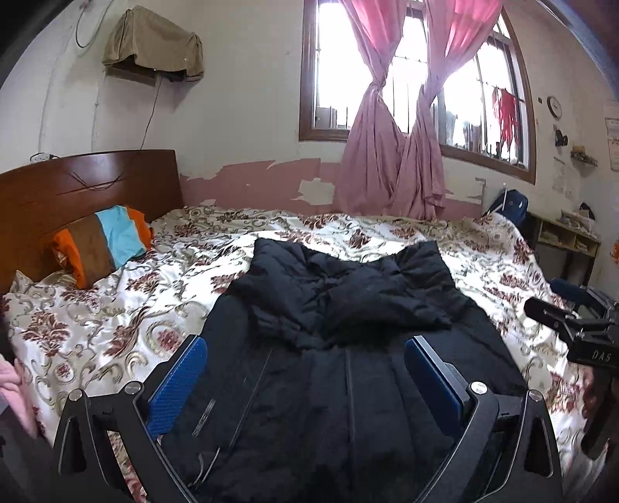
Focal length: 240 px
Question: Do you have the bed in sight?
Answer: yes

